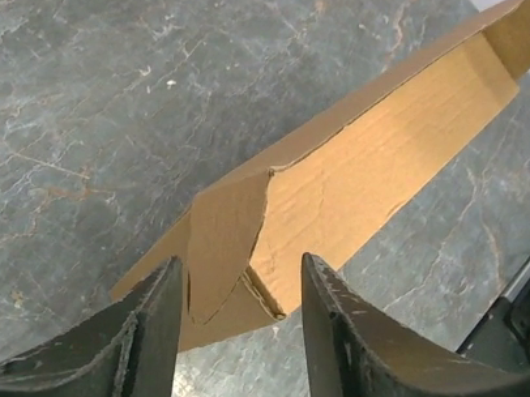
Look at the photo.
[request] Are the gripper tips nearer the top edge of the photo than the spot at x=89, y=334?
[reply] yes
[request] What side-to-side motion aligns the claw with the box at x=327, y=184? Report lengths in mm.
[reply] 41 to the right
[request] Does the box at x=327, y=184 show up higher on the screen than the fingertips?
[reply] yes
